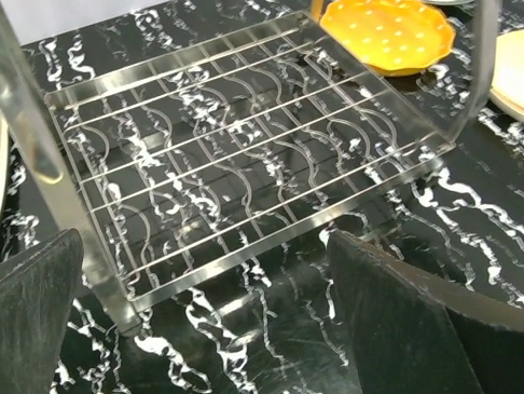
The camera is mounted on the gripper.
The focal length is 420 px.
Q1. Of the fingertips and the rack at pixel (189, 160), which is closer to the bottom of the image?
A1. the fingertips

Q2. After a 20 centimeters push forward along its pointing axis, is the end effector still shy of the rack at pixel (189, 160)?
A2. yes

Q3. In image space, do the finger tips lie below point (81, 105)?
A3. yes

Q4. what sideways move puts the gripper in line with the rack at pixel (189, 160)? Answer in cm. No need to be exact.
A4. left 3 centimeters

